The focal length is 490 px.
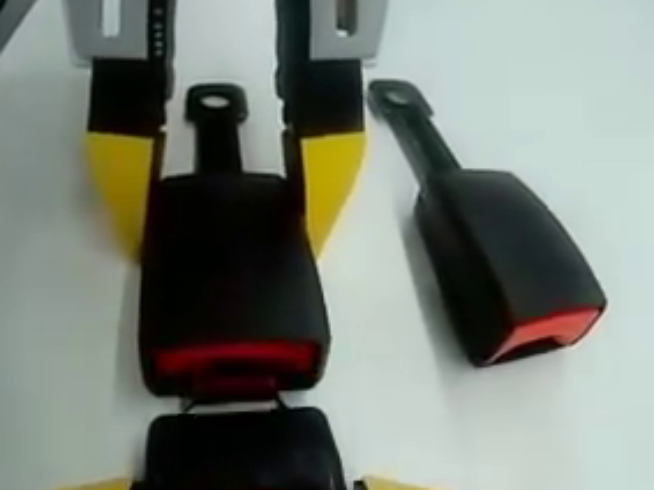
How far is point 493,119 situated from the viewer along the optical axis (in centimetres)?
26.2

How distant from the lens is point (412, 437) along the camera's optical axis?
0.472 ft

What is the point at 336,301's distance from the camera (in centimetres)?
17.0

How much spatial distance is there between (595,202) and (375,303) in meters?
0.153

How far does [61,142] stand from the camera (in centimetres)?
19.6

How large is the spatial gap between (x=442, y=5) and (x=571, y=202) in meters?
0.207

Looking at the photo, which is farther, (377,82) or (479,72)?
(479,72)

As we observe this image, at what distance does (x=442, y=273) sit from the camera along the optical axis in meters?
0.174

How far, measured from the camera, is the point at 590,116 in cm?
29.5

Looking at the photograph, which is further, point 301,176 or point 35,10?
point 35,10

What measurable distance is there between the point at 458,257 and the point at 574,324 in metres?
0.047

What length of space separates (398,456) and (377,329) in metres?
0.044

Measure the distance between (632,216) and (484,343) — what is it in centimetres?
16.1

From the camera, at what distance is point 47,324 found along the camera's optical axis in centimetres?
14.1

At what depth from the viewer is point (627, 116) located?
1.025ft

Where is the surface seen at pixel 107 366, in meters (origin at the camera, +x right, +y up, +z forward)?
(-0.067, -0.037, 0.138)

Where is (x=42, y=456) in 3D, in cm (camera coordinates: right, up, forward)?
(-8.0, -6.1, 11.5)

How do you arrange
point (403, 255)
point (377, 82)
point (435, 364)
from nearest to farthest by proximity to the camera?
point (435, 364) < point (403, 255) < point (377, 82)

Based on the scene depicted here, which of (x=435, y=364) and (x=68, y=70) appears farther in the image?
(x=68, y=70)

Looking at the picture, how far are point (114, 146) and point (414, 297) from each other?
115mm

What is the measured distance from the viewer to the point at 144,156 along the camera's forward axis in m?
0.137

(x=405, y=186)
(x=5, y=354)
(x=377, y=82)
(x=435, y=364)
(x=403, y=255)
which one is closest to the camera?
(x=5, y=354)

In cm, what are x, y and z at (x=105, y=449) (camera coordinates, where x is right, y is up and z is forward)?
(-6.2, -5.9, 12.1)
